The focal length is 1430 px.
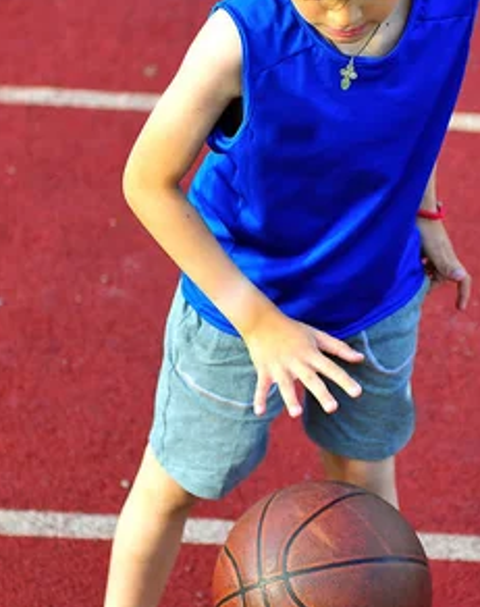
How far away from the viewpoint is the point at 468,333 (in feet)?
14.9

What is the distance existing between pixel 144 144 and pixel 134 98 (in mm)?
3132

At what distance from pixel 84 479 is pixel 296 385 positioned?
1408 millimetres

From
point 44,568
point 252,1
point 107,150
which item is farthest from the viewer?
point 107,150

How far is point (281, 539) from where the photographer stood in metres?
2.78

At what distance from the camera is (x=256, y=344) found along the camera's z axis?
8.63ft

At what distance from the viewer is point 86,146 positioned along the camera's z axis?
5351 millimetres

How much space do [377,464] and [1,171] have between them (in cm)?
248

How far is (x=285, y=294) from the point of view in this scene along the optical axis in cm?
284

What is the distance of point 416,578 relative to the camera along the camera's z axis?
9.09 feet

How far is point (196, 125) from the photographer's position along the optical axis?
8.26 ft

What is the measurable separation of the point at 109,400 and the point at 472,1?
1.98m

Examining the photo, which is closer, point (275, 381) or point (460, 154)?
point (275, 381)

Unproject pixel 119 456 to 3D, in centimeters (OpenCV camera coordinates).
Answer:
(-34, 44, 408)

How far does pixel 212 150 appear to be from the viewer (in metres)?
2.75

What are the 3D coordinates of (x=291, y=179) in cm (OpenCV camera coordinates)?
(10, -23, 265)

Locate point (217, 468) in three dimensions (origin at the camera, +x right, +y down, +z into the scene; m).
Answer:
(-0.05, 0.34, 2.94)

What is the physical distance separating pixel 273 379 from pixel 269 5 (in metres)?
0.67

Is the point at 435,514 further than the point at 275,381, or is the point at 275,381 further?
the point at 435,514

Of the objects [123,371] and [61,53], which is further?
[61,53]

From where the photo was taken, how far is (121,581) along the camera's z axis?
3191 mm

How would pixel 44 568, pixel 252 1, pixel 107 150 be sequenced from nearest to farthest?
pixel 252 1, pixel 44 568, pixel 107 150

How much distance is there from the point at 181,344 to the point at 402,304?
0.47m
